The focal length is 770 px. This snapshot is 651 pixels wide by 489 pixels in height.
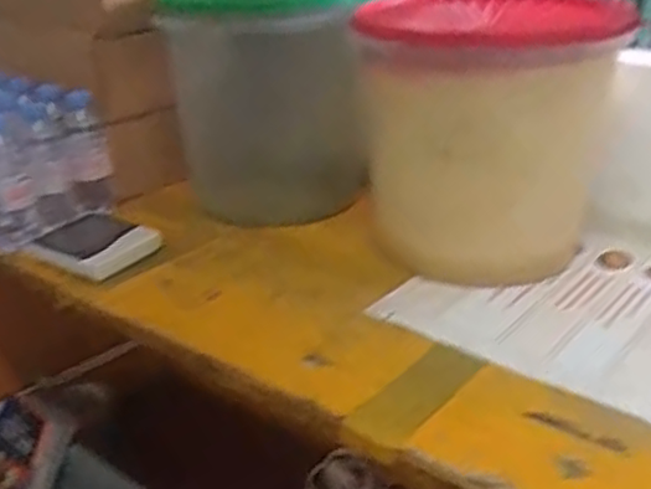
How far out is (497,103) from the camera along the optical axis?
70.6 centimetres

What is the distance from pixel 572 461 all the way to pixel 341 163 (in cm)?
83.9

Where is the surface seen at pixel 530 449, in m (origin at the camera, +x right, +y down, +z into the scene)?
(0.138, 0.138, 0.526)

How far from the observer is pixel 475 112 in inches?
27.98

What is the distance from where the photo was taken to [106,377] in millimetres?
1245

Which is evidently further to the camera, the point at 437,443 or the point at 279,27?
the point at 279,27

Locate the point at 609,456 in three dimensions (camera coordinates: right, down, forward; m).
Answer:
(0.189, 0.141, 0.522)

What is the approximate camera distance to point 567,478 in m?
0.508

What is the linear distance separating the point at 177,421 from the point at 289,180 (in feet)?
1.402

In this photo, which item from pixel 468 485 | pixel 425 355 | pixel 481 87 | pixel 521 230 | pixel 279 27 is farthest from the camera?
pixel 279 27

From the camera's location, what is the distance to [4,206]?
827mm

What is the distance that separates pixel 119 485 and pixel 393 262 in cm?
53.9

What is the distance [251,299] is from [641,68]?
412mm

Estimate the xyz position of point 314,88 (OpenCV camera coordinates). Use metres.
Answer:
(-0.016, -0.221, 1.097)

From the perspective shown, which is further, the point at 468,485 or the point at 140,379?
the point at 140,379

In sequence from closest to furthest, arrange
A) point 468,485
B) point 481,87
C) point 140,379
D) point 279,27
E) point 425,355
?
point 468,485, point 425,355, point 481,87, point 279,27, point 140,379

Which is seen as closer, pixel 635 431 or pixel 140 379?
pixel 635 431

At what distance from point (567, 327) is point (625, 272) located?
0.126 meters

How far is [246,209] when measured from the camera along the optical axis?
1.269 meters

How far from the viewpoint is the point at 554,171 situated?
752mm

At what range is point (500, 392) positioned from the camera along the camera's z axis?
1.879 feet

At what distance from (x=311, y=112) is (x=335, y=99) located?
42mm

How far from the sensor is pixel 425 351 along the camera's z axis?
0.638 m
